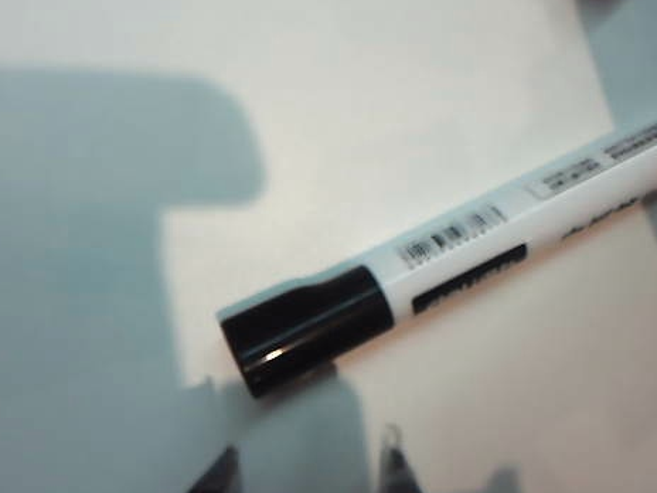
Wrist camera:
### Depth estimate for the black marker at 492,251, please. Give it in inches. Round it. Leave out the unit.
5

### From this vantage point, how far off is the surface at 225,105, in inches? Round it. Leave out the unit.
5

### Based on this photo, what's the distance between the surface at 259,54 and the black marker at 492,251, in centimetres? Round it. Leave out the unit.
6

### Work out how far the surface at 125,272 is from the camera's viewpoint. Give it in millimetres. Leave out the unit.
130

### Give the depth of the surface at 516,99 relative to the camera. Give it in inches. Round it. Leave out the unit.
6

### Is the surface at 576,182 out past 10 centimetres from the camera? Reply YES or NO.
YES

